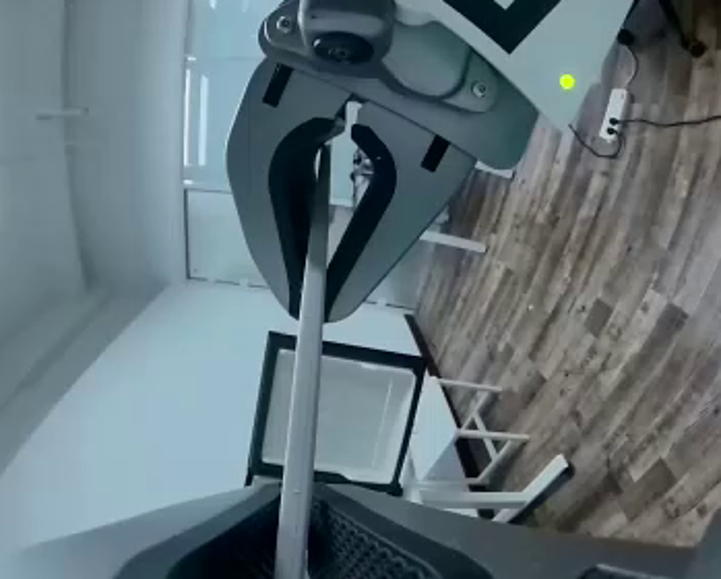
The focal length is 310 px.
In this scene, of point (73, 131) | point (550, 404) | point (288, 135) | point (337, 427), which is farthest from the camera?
point (73, 131)

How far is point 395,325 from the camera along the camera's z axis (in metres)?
2.85

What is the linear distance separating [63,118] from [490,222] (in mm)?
3387

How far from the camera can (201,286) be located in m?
2.84

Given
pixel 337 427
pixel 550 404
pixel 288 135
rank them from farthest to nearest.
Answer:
pixel 550 404 → pixel 337 427 → pixel 288 135

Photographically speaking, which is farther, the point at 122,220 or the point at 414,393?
the point at 122,220

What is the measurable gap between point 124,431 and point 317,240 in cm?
173.4

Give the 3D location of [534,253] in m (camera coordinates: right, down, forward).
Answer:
(0.921, -0.203, 1.619)

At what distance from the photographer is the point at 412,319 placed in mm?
3044

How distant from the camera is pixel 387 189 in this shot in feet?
0.43

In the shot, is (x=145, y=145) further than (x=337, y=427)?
Yes

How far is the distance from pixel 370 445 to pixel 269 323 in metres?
1.85

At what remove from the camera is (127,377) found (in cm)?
152.6

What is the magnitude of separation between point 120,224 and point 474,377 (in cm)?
313.3

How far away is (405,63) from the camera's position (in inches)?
3.94

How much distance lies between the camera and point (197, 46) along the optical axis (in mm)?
2048

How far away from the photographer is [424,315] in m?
2.88

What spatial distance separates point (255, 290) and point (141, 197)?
1383mm

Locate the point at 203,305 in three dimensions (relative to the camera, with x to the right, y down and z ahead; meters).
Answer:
(-1.374, 0.116, 2.518)

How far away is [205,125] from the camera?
232.6 cm

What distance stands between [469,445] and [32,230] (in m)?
3.49

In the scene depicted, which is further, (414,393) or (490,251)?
(490,251)

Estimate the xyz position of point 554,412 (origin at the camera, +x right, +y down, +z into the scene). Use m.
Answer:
(0.874, 0.511, 1.247)
